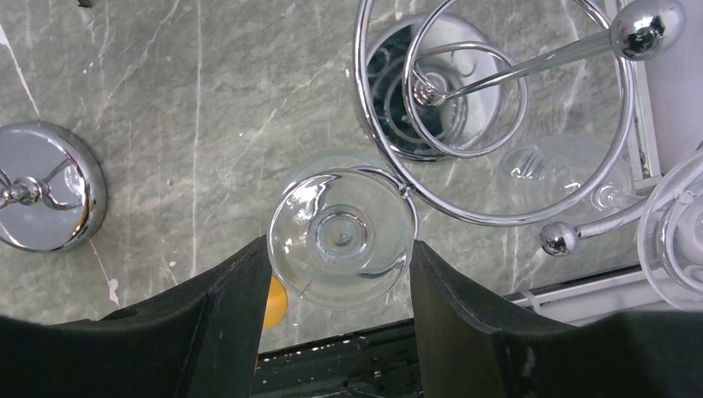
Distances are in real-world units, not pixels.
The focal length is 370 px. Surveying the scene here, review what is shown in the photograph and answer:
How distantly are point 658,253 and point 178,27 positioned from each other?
17.00 inches

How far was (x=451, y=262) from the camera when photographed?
0.41m

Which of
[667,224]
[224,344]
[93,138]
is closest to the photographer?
[224,344]

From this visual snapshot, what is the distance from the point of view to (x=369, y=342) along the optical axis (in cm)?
43.4

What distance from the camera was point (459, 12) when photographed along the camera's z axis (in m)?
0.37

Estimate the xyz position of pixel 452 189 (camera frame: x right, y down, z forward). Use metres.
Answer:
(0.109, -0.010, 0.399)

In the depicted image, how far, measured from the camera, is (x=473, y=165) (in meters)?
0.39

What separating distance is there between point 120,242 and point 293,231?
374mm

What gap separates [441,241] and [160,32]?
0.37m

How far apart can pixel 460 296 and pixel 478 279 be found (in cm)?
35.5

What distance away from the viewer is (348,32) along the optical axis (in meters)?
0.38

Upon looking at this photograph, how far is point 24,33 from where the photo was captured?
1.289ft

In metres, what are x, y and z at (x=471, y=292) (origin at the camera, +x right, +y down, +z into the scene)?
(0.029, 0.023, 0.089)

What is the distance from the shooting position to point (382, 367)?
43.2 cm

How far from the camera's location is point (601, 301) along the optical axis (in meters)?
0.41

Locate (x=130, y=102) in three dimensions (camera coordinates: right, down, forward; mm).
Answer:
(-238, -104, 400)

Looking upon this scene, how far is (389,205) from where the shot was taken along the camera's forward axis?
0.15m

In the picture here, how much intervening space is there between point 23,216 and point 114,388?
18.99 inches

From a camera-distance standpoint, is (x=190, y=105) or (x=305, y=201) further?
(x=190, y=105)

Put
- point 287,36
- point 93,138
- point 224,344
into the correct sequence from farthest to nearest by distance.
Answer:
point 93,138
point 287,36
point 224,344

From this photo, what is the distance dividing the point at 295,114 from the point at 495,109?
0.21 meters

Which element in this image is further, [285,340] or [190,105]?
[285,340]

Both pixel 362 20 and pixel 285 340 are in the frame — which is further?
pixel 285 340
